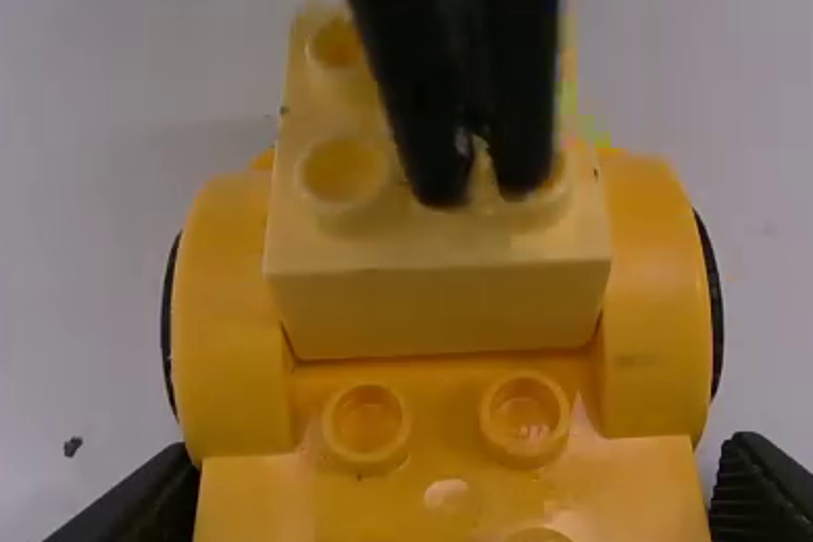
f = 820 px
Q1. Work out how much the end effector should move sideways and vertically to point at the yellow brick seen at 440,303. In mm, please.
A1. Left by 2 millimetres, up by 30 millimetres.

